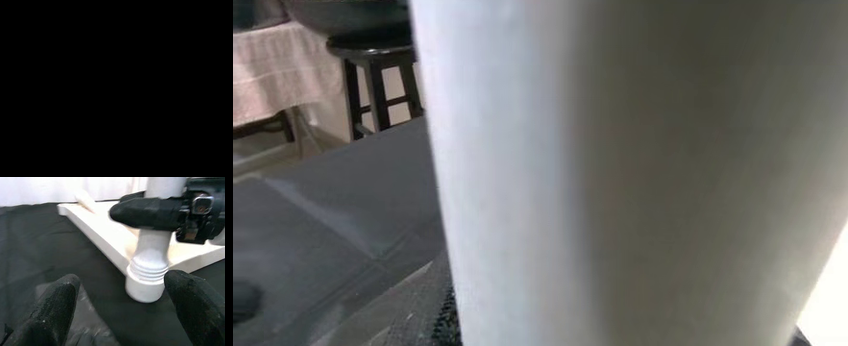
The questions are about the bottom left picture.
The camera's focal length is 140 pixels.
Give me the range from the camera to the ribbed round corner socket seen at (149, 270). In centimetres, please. Roughly 17.2 centimetres from the viewpoint.
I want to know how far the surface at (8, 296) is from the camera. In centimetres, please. I'd say 20.2 centimetres.
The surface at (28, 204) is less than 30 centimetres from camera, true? No.
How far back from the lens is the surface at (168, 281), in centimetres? 9.6 centimetres, roughly.
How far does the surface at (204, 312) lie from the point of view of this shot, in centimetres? Depth: 6.3 centimetres.
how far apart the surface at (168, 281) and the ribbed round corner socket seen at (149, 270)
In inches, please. Straight line: 3.0 inches.
